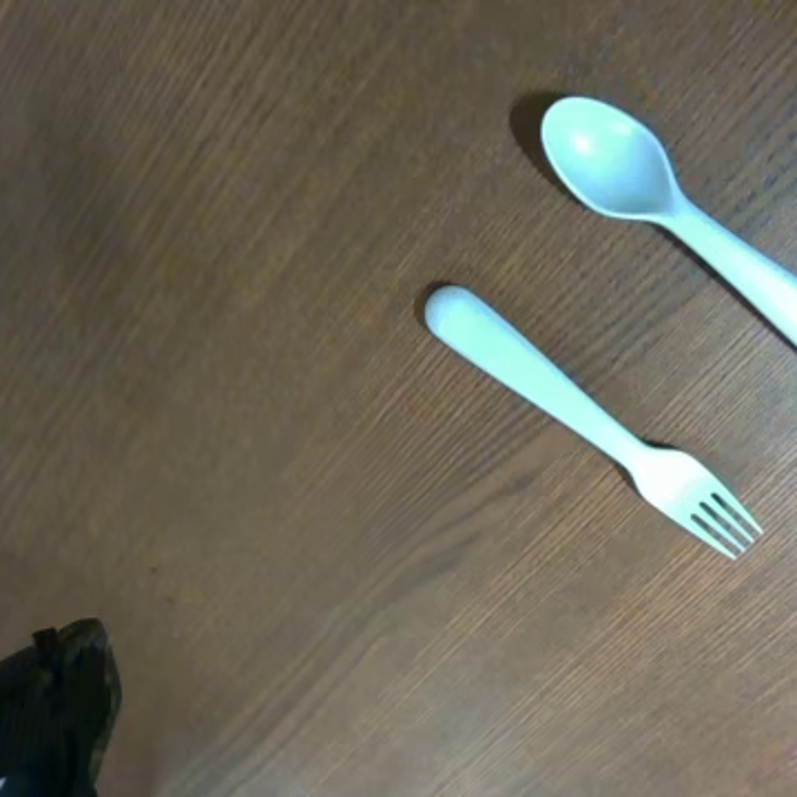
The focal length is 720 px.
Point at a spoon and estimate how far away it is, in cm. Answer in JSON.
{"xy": [605, 151], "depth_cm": 25.9}
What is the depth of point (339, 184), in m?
0.281
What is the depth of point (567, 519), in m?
0.308
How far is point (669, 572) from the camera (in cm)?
31.1
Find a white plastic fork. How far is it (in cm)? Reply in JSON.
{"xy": [674, 479], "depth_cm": 29.2}
